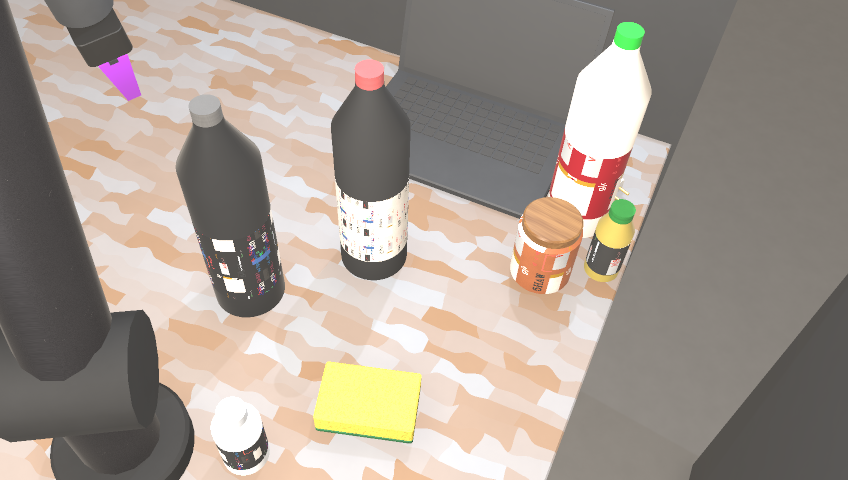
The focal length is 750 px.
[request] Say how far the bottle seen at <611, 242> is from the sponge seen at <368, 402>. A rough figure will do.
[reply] Roughly 0.36 m in a straight line.
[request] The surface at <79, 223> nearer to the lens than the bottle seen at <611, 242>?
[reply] Yep.
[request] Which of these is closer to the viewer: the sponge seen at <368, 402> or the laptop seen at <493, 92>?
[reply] the sponge
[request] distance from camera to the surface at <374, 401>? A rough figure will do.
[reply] Approximately 0.84 m.
